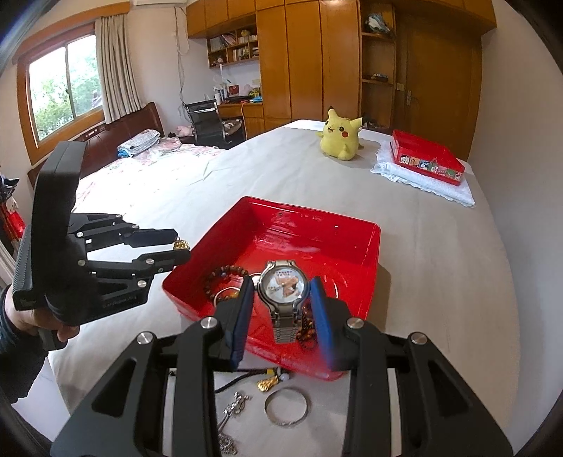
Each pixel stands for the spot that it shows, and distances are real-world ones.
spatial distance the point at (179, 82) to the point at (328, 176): 9.7 ft
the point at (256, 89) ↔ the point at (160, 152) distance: 5.6 ft
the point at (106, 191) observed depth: 4.5 ft
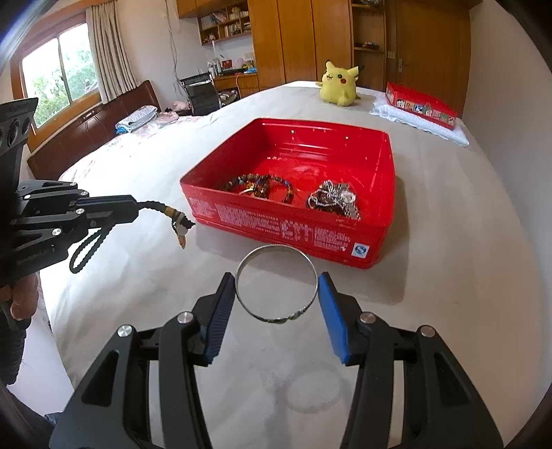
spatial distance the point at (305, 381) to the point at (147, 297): 0.6 ft
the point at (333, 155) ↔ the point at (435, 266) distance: 0.8 ft
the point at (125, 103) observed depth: 5.6 ft
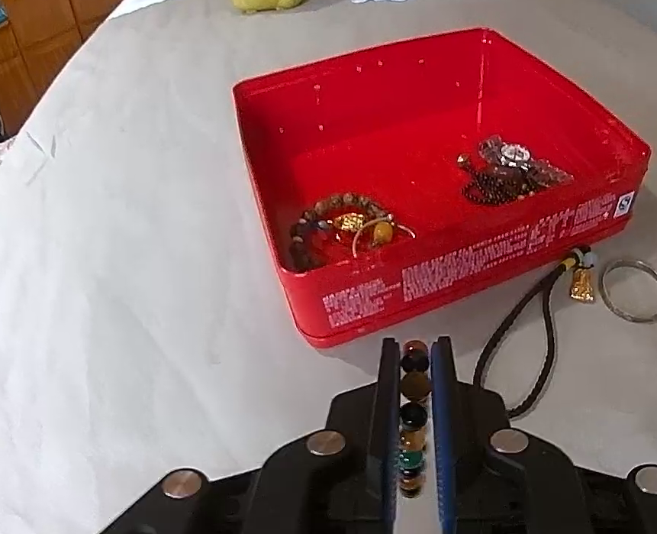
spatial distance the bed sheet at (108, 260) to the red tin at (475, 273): 0.9 ft
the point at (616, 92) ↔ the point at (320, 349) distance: 1.3 ft
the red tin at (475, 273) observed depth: 0.9 ft
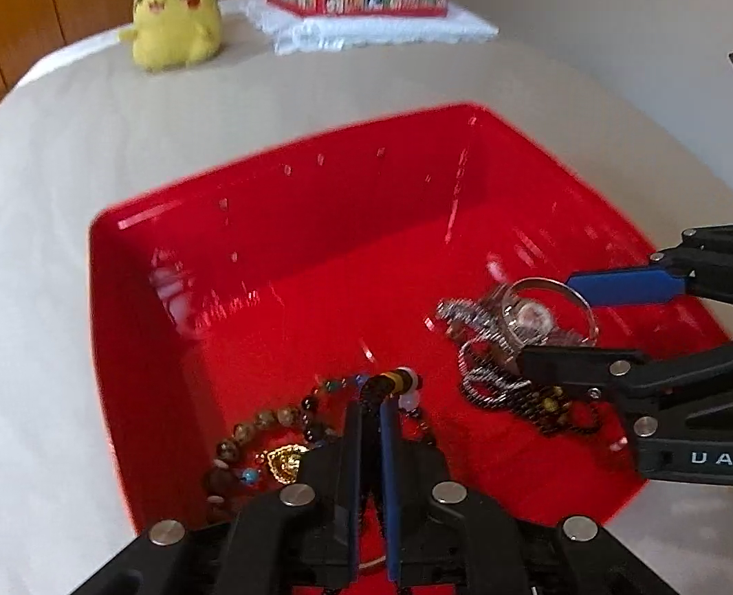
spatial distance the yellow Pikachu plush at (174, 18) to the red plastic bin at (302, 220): 1.3 ft
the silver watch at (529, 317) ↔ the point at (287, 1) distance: 2.1 ft
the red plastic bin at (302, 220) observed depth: 0.8 ft
